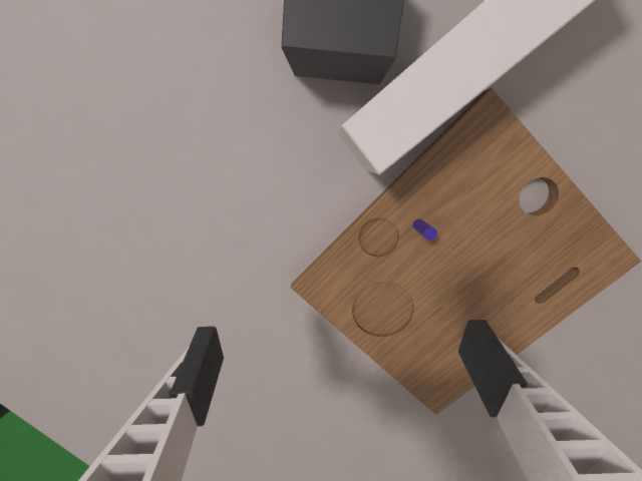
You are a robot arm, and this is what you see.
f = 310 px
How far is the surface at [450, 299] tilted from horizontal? 0 degrees
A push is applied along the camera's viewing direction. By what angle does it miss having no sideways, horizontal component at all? 15 degrees
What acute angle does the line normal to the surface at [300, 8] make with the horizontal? 90 degrees
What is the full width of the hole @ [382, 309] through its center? 4.5 centimeters
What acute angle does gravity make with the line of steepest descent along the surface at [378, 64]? 0 degrees
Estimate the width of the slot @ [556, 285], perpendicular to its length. 0.9 centimeters
